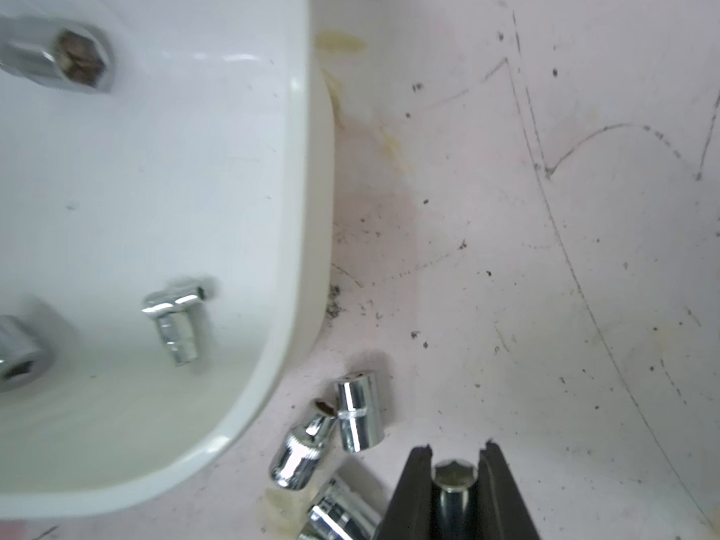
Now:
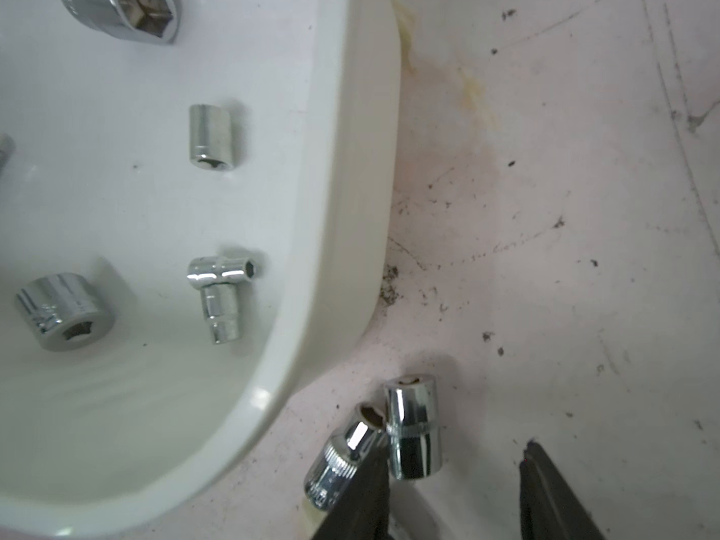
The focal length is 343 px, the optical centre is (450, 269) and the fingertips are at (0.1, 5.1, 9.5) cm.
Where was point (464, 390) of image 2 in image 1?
[399, 377]
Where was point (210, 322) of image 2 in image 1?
[169, 347]
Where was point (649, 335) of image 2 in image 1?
[528, 322]
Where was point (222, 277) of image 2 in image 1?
[178, 305]
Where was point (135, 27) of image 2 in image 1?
[66, 77]
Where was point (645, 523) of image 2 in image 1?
[532, 454]
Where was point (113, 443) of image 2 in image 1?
[92, 456]
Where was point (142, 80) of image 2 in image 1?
[75, 126]
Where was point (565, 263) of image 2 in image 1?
[468, 274]
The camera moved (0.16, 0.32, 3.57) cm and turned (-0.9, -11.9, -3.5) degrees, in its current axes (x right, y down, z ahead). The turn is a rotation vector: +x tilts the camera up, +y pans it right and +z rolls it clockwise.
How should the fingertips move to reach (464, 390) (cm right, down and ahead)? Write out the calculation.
In image 1: (399, 377)
Lens distortion: small, but non-square pixels can throw off triangulation
Depth by eye: about 11.6 cm
Right of the camera: about 0.5 cm
Down from the camera: about 3.8 cm
From the fingertips = (right, down, depth) - fingertips = (0.5, 3.8, 11.6) - (0.1, 5.1, 9.5) = (0.4, -1.3, 2.1) cm
Between the fingers? no
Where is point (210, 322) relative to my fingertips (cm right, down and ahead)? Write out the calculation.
In image 1: (169, 347)
Lens distortion: small
Corrected for the turn = (169, 347) rotated by (0.9, 11.9, 3.5) degrees = (269, 319)
Disparity in x = 269 - 210 = 59 px
Pixels from centre = 269 - 450 = -181 px
Depth = (focal length * move right - pixels from centre * move ahead) / disparity = (343 * 0.16 - (-181) * 3.57) / 59 = (54.88 - (-646.17)) / 59 = 701.05 / 59 = 11.9 cm
Right of the camera = (x - centre x) * depth / focal length = (210 - 450) * 11.9 / 343 = -8.3 cm
Down from the camera = (y - centre y) * depth / focal length = (322 - 269) * 11.9 / 343 = 1.8 cm
From the fingertips = (right, down, depth) - fingertips = (-8.3, 1.8, 11.9) - (0.1, 5.1, 9.5) = (-8.4, -3.3, 2.4) cm
Between the fingers? no
